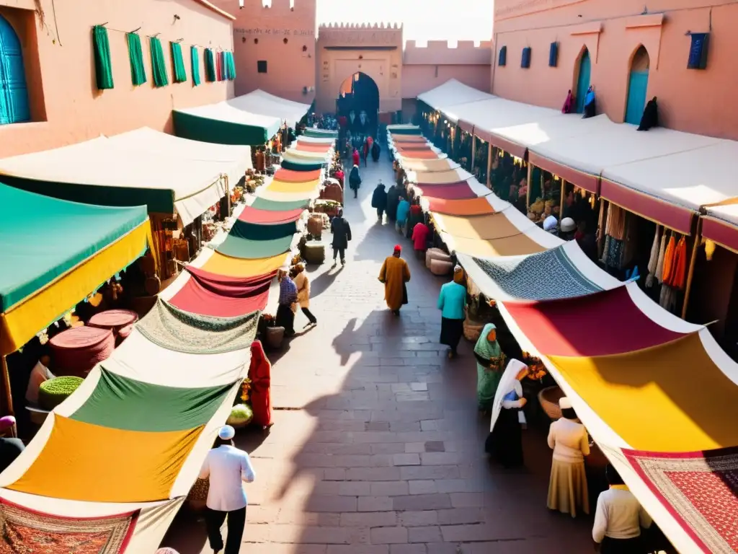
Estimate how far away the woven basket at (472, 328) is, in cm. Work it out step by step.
Edges: (480, 320), (470, 341)
True span ≈ 33.8 cm
Apparent span = sqrt((480 - 470)^2 + (341 - 320)^2) = 23 px
Focal length ≈ 660 px
Distance = focal length * true span / apparent span = 660 * 33.8 / 23 = 969.9 cm
